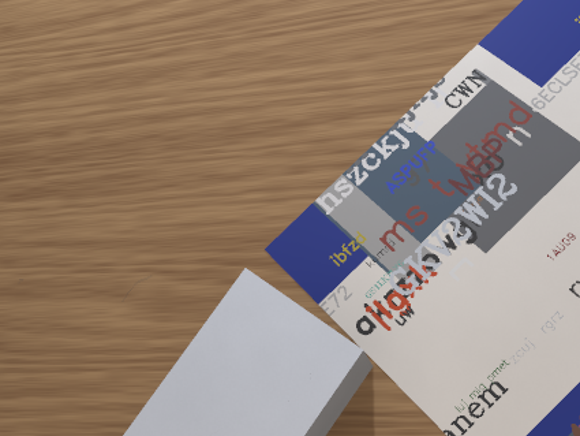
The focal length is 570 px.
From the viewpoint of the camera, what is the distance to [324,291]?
0.848ft

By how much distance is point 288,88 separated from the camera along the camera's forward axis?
29.8 centimetres

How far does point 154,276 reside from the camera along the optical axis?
0.277 m

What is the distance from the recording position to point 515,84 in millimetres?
275

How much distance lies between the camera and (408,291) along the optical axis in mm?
251

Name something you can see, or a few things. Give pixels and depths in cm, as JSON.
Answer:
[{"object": "block", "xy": [236, 407], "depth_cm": 18.8}]

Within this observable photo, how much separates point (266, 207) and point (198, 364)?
0.102 metres

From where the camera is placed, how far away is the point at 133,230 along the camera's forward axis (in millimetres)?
288

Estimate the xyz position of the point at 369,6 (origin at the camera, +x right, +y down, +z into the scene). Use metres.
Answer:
(0.041, -0.110, 0.306)

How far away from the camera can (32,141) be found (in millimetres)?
320

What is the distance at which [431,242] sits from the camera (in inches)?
10.10

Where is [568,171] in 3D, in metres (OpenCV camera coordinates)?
(0.123, -0.020, 0.256)
